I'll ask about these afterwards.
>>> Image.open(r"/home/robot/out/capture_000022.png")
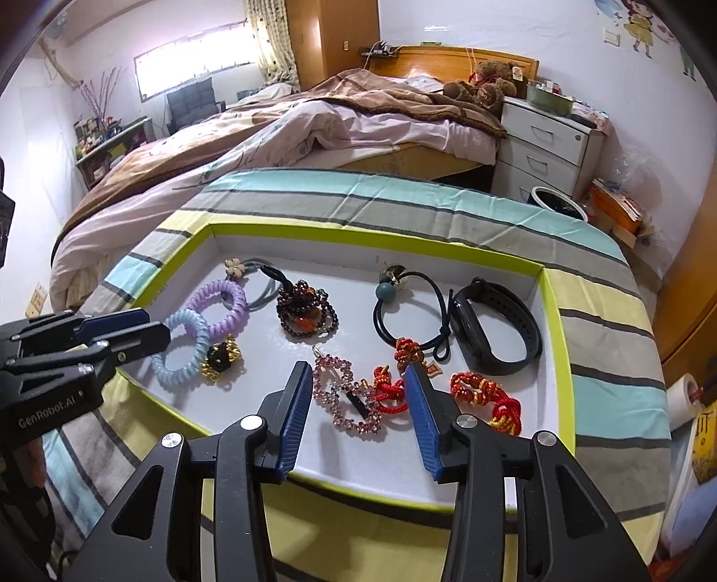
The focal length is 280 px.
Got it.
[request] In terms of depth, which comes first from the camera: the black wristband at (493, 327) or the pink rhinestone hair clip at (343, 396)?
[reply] The pink rhinestone hair clip
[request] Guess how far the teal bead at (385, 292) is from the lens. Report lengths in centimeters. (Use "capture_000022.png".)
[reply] 17.9 cm
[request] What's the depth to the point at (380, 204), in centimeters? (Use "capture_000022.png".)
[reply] 27.4 cm
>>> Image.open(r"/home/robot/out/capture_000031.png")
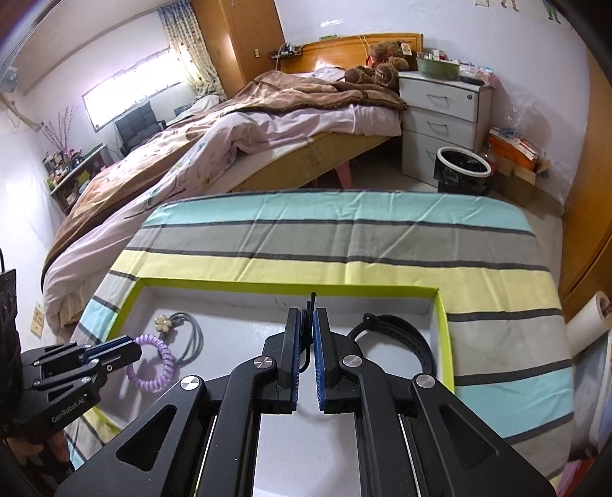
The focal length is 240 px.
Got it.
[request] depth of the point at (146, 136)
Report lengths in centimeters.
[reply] 180.4 cm
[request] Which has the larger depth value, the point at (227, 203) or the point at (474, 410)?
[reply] The point at (227, 203)
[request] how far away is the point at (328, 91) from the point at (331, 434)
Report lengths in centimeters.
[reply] 127.8 cm
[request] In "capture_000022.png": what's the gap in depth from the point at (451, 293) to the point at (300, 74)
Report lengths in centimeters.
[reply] 177.5 cm
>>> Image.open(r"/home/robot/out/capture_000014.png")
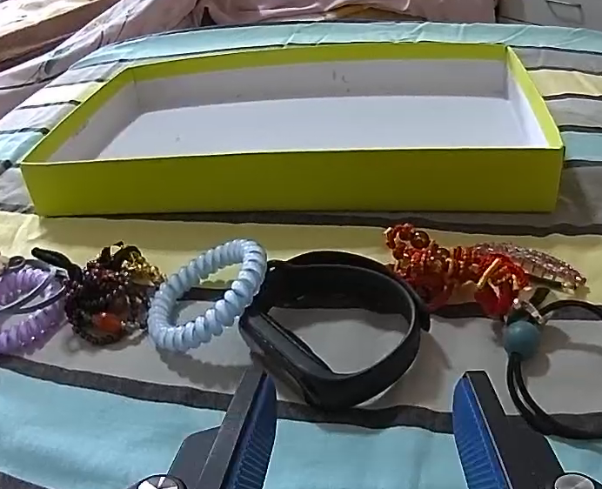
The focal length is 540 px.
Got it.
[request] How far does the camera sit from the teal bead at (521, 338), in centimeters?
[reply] 16.8 cm
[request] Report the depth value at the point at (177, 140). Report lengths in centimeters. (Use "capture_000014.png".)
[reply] 33.2 cm
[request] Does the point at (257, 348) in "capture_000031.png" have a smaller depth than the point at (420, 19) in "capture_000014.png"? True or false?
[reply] True
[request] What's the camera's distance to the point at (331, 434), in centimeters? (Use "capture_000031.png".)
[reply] 11.8 cm
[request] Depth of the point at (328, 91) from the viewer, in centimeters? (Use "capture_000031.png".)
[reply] 97.0 cm
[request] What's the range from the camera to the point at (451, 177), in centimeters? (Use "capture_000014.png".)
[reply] 22.8 cm
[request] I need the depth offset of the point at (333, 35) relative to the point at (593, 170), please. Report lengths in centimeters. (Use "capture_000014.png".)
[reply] 22.2 cm
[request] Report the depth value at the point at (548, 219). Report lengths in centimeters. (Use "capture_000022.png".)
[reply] 24.6 cm
